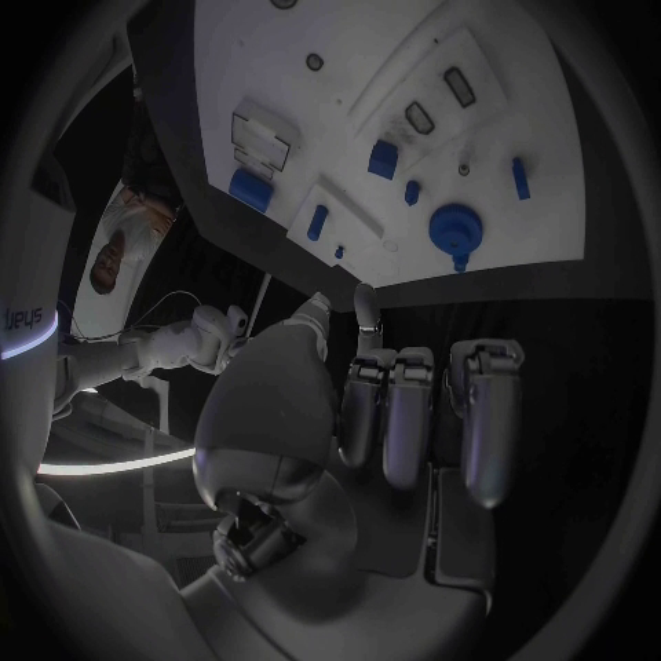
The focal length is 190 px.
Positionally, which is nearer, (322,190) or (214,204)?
(322,190)

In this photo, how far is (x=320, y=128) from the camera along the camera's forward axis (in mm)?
142

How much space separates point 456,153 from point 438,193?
0.153 feet

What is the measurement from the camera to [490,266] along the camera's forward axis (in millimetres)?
202

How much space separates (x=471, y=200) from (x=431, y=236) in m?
0.062

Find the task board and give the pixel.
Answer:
[401,81]

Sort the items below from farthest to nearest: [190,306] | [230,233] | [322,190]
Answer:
[190,306], [230,233], [322,190]

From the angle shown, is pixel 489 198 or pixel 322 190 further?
pixel 322 190

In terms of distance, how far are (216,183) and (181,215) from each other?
119.6 centimetres

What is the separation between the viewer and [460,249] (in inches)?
7.35

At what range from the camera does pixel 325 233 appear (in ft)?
0.925

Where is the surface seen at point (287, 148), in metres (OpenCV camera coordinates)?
(-0.046, -0.144, 0.149)

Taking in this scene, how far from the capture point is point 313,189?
205 millimetres

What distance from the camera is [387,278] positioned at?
14.89 inches

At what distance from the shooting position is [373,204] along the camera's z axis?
214 millimetres

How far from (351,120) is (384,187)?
0.243ft

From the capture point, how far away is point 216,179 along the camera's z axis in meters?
0.242

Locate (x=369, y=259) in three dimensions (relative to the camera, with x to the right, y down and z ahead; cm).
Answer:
(6.7, -10.6, 33.9)
